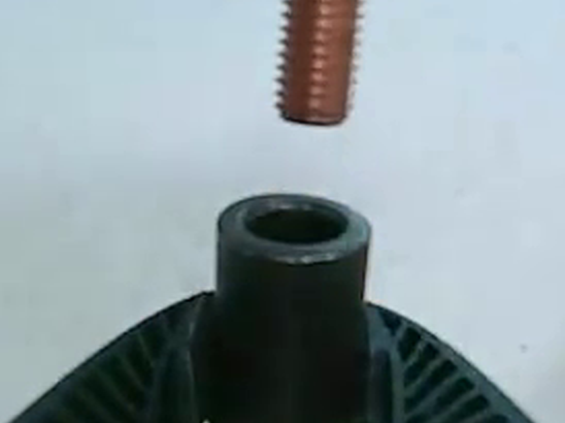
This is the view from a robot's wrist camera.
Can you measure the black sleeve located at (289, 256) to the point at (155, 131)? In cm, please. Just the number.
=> 19.6
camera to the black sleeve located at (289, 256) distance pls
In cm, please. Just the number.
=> 10.7
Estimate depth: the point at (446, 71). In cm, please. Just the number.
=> 30.1
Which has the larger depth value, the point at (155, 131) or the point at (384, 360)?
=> point at (155, 131)
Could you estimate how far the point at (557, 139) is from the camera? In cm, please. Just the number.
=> 25.8
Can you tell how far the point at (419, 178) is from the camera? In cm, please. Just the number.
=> 25.2
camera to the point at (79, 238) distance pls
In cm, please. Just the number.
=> 25.1
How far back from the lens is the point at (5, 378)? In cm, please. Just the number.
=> 20.9
